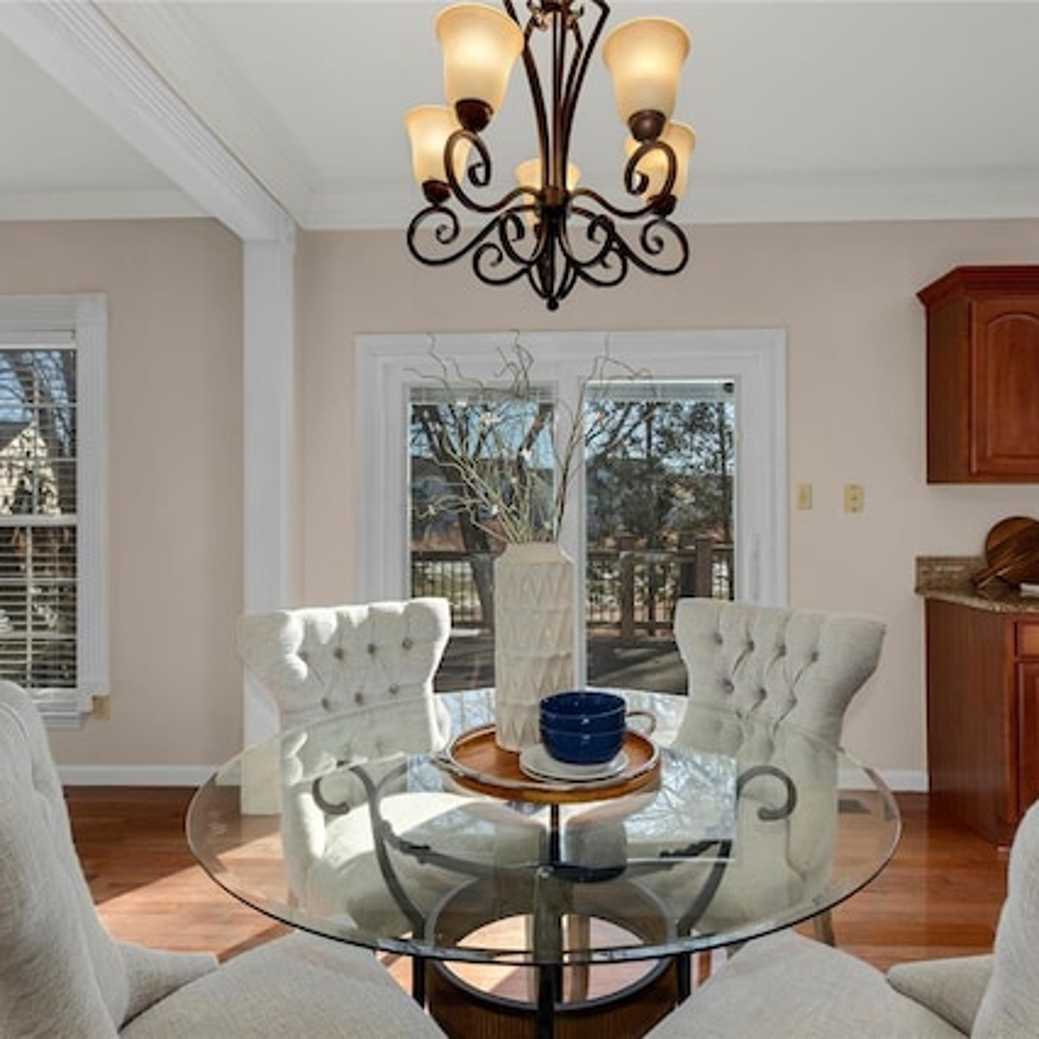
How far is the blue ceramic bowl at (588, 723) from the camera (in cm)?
137.9
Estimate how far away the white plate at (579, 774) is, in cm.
139.0
